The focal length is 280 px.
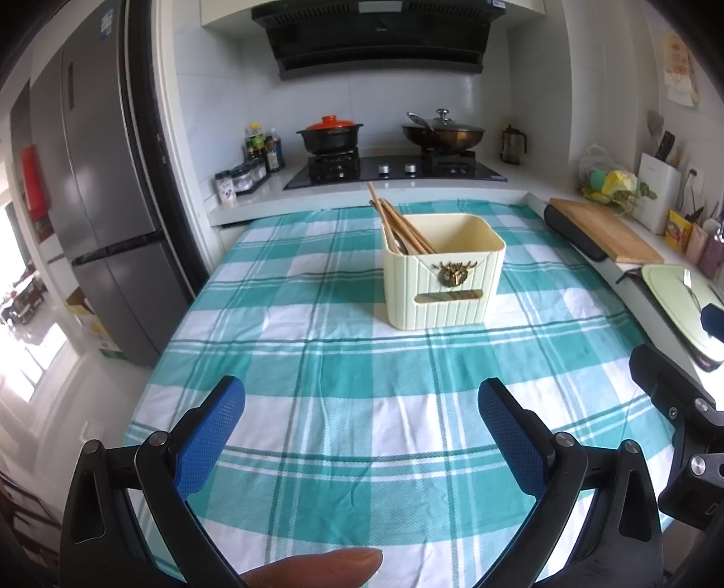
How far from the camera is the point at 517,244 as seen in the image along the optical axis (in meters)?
0.56

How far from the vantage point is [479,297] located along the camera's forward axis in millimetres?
363

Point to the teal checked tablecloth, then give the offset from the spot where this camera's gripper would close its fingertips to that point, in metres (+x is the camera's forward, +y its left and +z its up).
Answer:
(344, 362), offset (0.233, 0.020, -0.049)

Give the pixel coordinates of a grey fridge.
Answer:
(100, 190)

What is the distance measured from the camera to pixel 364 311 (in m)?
0.44

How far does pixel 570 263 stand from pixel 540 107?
795 mm

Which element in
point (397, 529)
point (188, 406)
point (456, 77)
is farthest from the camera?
point (456, 77)

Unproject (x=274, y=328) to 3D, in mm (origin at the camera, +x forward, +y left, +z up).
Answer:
(425, 135, -45)

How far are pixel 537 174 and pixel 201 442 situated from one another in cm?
126.7

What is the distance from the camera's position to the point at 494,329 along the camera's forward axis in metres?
0.38

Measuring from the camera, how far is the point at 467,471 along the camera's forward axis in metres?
0.23

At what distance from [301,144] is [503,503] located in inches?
55.30

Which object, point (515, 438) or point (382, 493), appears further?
point (382, 493)

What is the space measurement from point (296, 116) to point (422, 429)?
1318 mm

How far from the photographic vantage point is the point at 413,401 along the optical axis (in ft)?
1.01

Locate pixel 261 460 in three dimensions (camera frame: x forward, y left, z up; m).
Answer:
(0.258, 0.109, -0.178)

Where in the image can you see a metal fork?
(688, 285)

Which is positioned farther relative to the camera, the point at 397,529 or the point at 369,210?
the point at 369,210

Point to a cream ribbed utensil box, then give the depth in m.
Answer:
(446, 290), 0.353 m

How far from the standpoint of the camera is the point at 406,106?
1039 mm

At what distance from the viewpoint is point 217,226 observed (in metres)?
0.83
